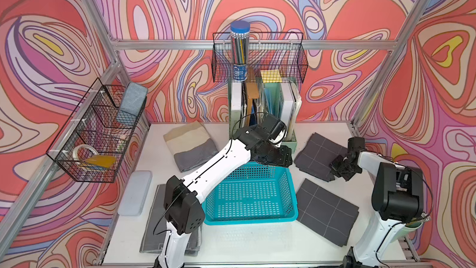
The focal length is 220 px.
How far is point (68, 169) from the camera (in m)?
0.651
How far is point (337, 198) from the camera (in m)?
0.922
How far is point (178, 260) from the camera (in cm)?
62.6
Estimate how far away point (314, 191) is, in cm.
95.0
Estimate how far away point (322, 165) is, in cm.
103.7
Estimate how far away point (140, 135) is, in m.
1.218
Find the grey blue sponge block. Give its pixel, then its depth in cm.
(134, 96), 82.2 cm
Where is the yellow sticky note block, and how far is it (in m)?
(267, 75), 0.931 m
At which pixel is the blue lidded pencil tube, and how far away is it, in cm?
(239, 29), 71.9 cm
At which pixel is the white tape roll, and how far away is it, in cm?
(75, 154), 66.9 cm
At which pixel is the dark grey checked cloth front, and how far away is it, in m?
(331, 217), 0.884 m
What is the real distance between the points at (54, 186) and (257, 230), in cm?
69.0
